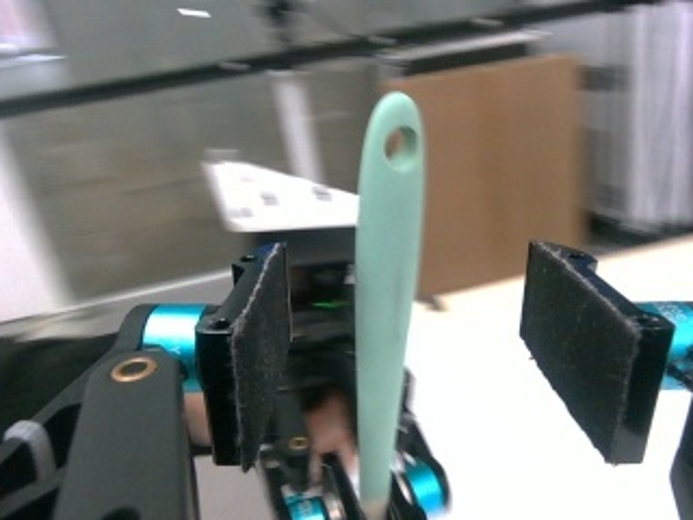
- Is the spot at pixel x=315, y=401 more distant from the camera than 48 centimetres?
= No
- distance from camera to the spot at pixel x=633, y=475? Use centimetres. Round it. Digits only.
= 31
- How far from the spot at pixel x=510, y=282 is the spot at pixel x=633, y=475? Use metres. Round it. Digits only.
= 0.32
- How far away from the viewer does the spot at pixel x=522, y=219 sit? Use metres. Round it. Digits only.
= 1.89
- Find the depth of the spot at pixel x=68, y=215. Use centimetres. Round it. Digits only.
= 236
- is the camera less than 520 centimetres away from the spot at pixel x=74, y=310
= Yes
